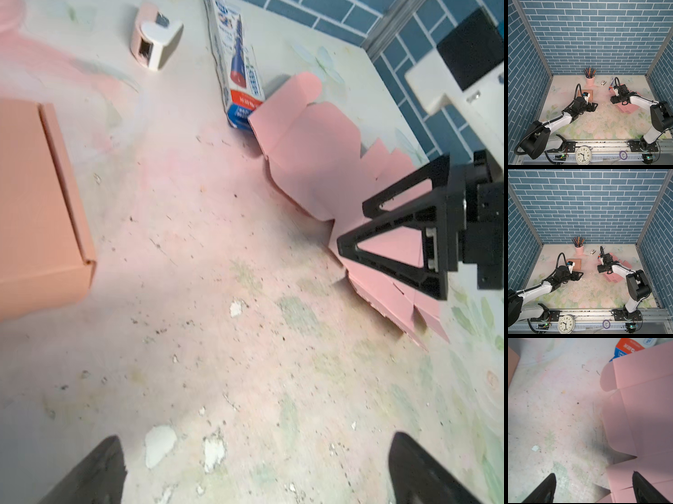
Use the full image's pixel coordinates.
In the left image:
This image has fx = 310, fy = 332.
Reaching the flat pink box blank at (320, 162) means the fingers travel 9.2 centimetres right, 2.7 centimetres up and 35.1 centimetres forward.
